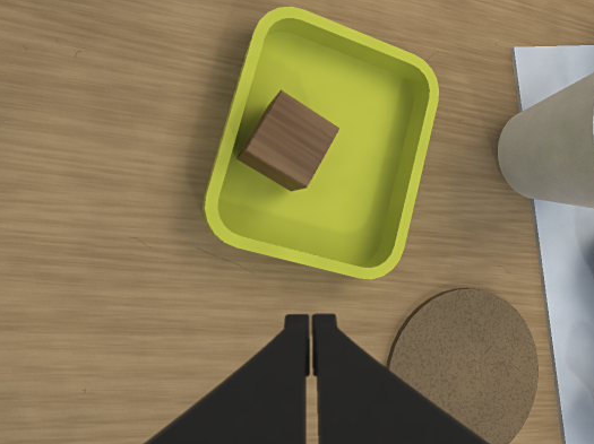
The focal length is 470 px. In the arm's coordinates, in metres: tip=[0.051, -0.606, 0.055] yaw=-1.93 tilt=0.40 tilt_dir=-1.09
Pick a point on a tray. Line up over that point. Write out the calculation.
Tray: pixel (356, 165)
Spot straight below the gripper: (255, 279)
Offset right in the image ≈ 0.055 m
Offset up in the image ≈ 0.059 m
Image right, in the arm's axes = (cos(yaw), sin(yaw)) = (cos(-1.93), sin(-1.93)) = (-0.352, -0.936)
Image up, in the arm's axes = (-sin(yaw), cos(yaw)) = (0.936, -0.352)
Move = offset right × image right + offset up × image up = 0.055 × (-0.352, -0.936) + 0.059 × (0.936, -0.352) = (0.036, -0.072) m
New position = tip + move = (0.051, -0.606) + (0.036, -0.072) = (0.087, -0.678) m
Length of the move = √(0.036² + (-0.072)²) = 0.080 m
Lined up already (within 0.02 m)? 0.080 ≥ 0.02, so no
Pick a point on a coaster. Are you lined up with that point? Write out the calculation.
Coaster: pixel (470, 360)
Spot straight below the gripper: (255, 279)
Offset right in the image ≈ 0.122 m
Offset up in the image ≈ -0.051 m
Image right, in the arm's axes = (cos(yaw), sin(yaw)) = (cos(-1.93), sin(-1.93)) = (-0.352, -0.936)
Image up, in the arm's axes = (-sin(yaw), cos(yaw)) = (0.936, -0.352)
Move = offset right × image right + offset up × image up = 0.122 × (-0.352, -0.936) + (-0.051) × (0.936, -0.352) = (-0.091, -0.096) m
New position = tip + move = (0.051, -0.606) + (-0.091, -0.096) = (-0.040, -0.702) m
Length of the move = √((-0.091)² + (-0.096)²) = 0.132 m
Lined up (within 0.02 m)? 0.132 ≥ 0.02, so no
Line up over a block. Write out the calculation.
Block: pixel (289, 142)
Spot straight below the gripper: (255, 279)
Offset right in the image ≈ 0.010 m
Offset up in the image ≈ 0.065 m
Image right, in the arm's axes = (cos(yaw), sin(yaw)) = (cos(-1.93), sin(-1.93)) = (-0.352, -0.936)
Image up, in the arm's axes = (-sin(yaw), cos(yaw)) = (0.936, -0.352)
Move = offset right × image right + offset up × image up = 0.010 × (-0.352, -0.936) + 0.065 × (0.936, -0.352) = (0.057, -0.032) m
New position = tip + move = (0.051, -0.606) + (0.057, -0.032) = (0.108, -0.638) m
Length of the move = √(0.057² + (-0.032)²) = 0.065 m
Lined up already (within 0.02 m)? 0.065 ≥ 0.02, so no
